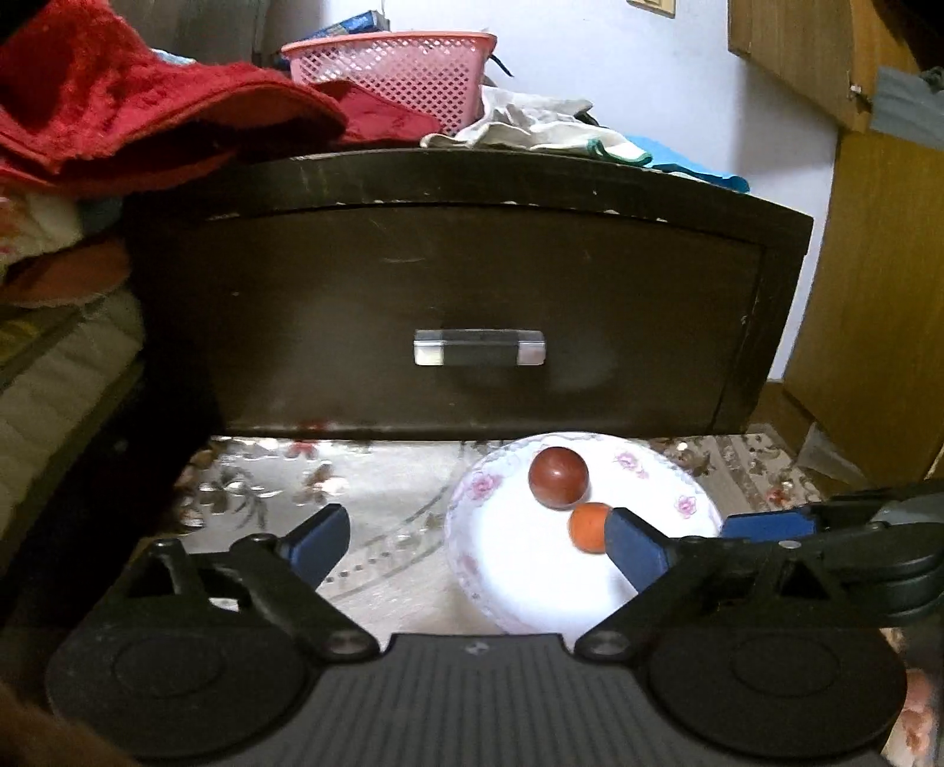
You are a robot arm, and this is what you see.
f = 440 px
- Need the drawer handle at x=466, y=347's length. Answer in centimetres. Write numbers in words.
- nine centimetres
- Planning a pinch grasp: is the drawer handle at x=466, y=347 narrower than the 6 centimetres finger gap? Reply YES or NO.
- YES
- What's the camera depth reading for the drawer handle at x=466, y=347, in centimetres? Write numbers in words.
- thirty centimetres
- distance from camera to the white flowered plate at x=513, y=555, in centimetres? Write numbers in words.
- twenty-seven centimetres
